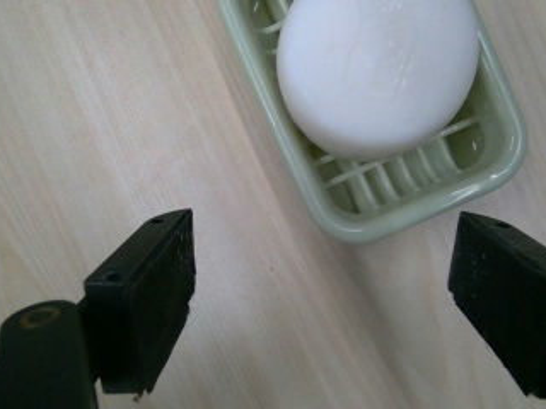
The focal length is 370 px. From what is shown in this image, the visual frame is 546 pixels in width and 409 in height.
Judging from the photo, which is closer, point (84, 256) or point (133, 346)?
point (133, 346)

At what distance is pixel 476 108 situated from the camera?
5.49 inches

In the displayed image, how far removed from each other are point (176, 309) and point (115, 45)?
146 mm

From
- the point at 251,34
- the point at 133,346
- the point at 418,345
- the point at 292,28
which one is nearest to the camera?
the point at 133,346

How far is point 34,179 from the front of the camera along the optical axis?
18.6cm

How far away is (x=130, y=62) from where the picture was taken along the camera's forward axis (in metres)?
0.18

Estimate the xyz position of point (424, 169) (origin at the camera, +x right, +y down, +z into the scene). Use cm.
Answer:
(6.1, -1.4, 14.7)

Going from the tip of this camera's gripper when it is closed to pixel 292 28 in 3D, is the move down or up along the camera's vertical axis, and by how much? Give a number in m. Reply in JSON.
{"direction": "up", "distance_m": 0.064}

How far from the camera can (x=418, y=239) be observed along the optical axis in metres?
0.17

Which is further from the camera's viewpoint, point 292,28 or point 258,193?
point 258,193

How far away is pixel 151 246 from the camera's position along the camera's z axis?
7.9 cm

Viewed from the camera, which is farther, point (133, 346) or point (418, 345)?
point (418, 345)

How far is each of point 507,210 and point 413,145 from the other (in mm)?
77

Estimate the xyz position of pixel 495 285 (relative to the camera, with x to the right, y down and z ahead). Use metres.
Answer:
(0.048, 0.018, 0.078)

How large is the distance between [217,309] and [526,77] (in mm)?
176

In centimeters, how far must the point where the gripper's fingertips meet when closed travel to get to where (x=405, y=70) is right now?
5.6

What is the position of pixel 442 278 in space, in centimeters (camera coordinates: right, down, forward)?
(7.8, 3.4, 16.7)

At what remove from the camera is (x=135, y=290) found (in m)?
0.07

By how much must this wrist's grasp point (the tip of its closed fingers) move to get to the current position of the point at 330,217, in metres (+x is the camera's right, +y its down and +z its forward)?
(0.009, -0.002, 0.026)

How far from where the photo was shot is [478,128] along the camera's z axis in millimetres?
141

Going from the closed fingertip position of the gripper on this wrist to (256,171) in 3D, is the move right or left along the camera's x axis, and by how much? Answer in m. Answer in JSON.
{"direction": "left", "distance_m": 0.020}

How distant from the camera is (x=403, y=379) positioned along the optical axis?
172mm

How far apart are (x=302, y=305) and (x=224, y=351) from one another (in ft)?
0.15

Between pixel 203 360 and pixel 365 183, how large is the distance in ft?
0.38

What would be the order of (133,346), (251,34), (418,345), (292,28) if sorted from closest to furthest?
1. (133,346)
2. (292,28)
3. (251,34)
4. (418,345)

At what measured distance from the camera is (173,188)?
17.8 cm

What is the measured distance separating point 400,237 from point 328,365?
7.0 centimetres
